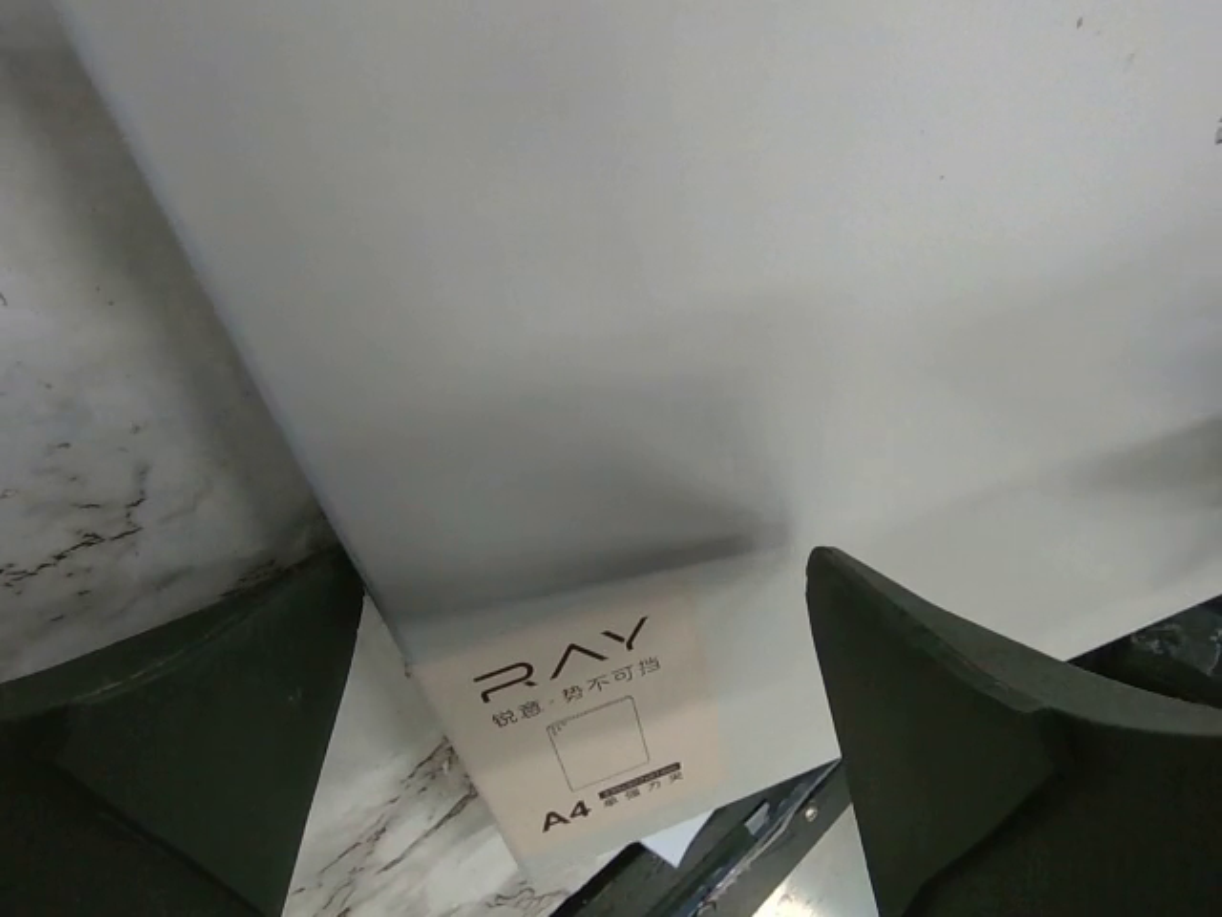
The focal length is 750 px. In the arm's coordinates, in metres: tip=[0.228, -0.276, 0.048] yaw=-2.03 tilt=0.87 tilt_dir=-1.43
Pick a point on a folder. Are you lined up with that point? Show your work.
Folder: pixel (669, 287)
Where the gripper would land if lowered vertically: (583, 562)
Offset right in the picture ~ 0.013 m
Offset up in the picture ~ 0.053 m
Picture right, in the arm's axes = (cos(yaw), sin(yaw)) = (cos(-2.03), sin(-2.03)) = (-0.443, -0.896)
Picture up, in the arm's axes = (-sin(yaw), cos(yaw)) = (0.896, -0.443)
Move = offset right * picture right + offset up * picture up = 0.013 * (-0.443, -0.896) + 0.053 * (0.896, -0.443) = (0.042, -0.035) m
Goal = tip + move = (0.228, -0.276) + (0.042, -0.035) = (0.270, -0.311) m
Length of the move = sqrt(0.042**2 + (-0.035)**2) = 0.055 m
Lined up (within 0.02 m)? 0.055 >= 0.02, so no
